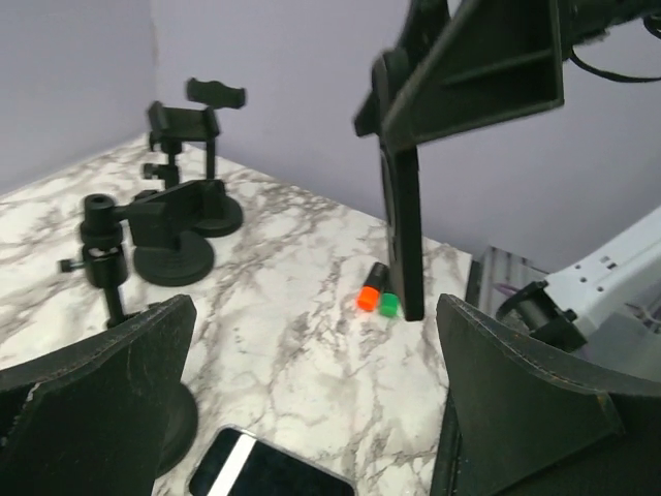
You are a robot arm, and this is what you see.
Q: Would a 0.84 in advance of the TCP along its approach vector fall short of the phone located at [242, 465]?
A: No
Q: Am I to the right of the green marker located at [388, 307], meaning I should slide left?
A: No
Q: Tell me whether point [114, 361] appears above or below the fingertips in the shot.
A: Below
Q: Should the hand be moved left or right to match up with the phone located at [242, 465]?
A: Left
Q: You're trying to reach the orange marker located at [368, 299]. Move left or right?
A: Right
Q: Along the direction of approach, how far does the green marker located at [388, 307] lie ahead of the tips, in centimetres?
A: ~23.4 cm
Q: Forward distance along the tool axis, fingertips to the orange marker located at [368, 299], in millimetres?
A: ~244 mm
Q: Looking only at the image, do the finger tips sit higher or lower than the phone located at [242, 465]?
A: Higher
